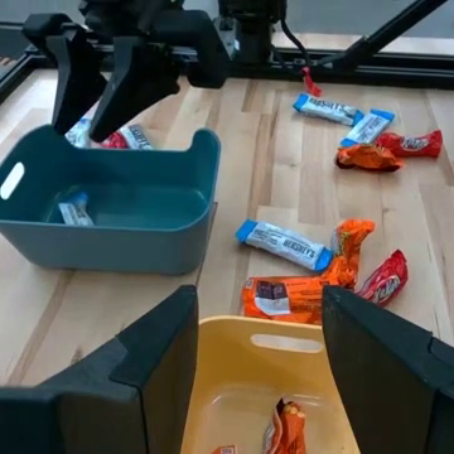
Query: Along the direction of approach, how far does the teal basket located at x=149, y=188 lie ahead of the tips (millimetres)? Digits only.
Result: 346
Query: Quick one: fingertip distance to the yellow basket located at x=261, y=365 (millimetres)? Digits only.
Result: 195
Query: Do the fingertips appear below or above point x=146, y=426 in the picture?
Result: Above
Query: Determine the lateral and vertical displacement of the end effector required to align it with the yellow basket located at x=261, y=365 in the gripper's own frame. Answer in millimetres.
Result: right: 16, down: 132
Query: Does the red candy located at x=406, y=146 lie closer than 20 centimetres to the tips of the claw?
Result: No
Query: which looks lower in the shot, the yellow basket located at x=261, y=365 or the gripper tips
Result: The yellow basket located at x=261, y=365
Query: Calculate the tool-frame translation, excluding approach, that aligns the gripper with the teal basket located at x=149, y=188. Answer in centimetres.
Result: left: 9.4, down: 5.6
